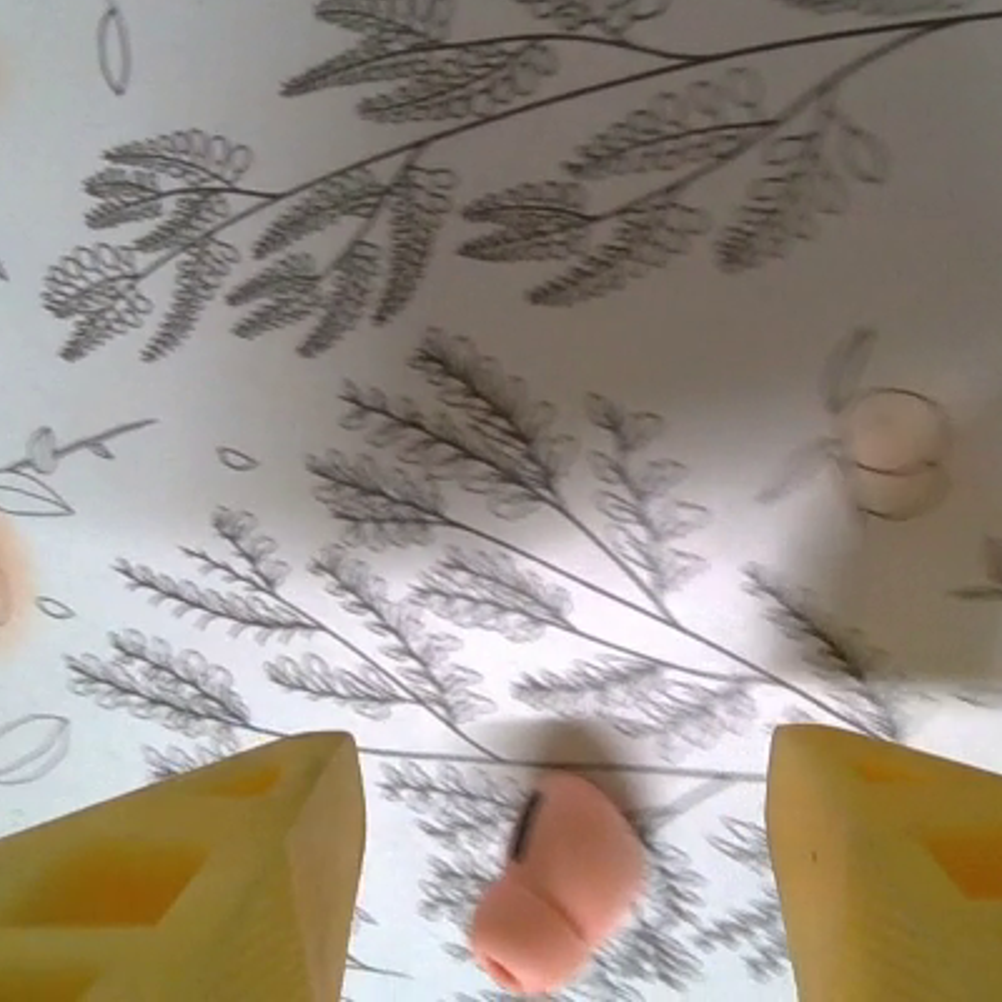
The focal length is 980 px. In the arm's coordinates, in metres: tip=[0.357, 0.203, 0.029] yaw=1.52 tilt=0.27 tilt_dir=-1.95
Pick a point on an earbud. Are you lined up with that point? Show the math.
Earbud: at (552, 890)
Going straight down, the gripper lands at: (601, 670)
Error right in the image ≈ -0.003 m
Error up in the image ≈ -0.021 m
Image right, in the arm's axes = (cos(yaw), sin(yaw)) = (cos(1.52), sin(1.52)) = (0.051, 0.999)
Image up, in the arm's axes = (-sin(yaw), cos(yaw)) = (-0.999, 0.051)
Move = error right × image right + error up × image up = -0.003 × (0.051, 0.999) + (-0.021) × (-0.999, 0.051) = (0.021, -0.004) m
Goal = tip + move = (0.357, 0.203) + (0.021, -0.004) = (0.378, 0.199) m
Length of the move = √(0.021² + (-0.004)²) = 0.021 m
Lined up (within 0.02 m)? 0.021 ≥ 0.02, so no
